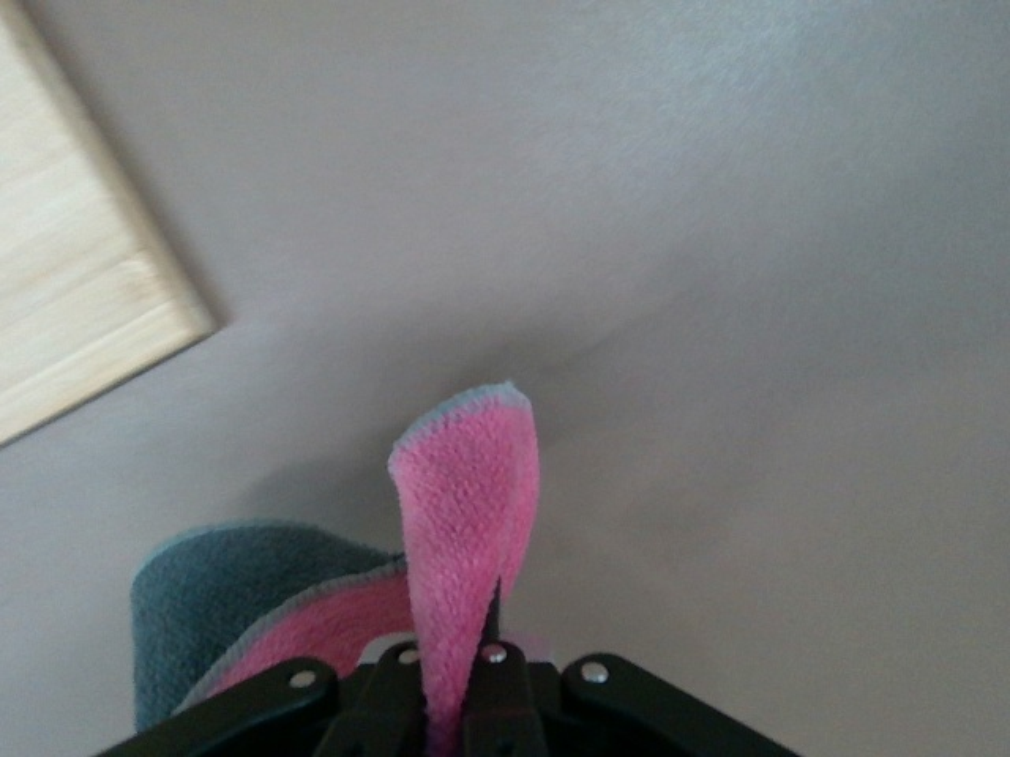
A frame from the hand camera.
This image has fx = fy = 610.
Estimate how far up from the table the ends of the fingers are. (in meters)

about 0.118 m

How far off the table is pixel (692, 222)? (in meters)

about 0.000 m

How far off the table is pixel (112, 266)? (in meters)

about 0.015 m

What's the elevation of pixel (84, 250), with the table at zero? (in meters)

about 0.015 m

